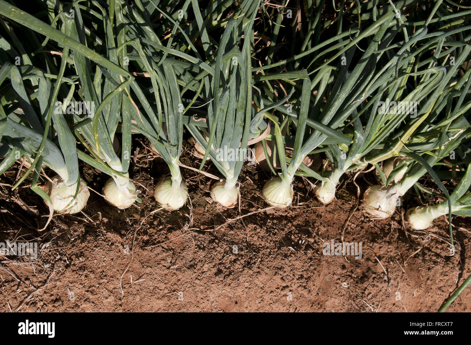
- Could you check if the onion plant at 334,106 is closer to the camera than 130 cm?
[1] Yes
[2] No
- 1
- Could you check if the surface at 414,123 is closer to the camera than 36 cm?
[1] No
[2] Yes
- 1
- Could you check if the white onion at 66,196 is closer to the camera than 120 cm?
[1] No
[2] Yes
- 2
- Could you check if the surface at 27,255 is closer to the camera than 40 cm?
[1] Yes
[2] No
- 2
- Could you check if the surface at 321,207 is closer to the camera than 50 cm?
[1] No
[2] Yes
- 1
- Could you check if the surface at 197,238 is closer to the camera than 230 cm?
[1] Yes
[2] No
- 1
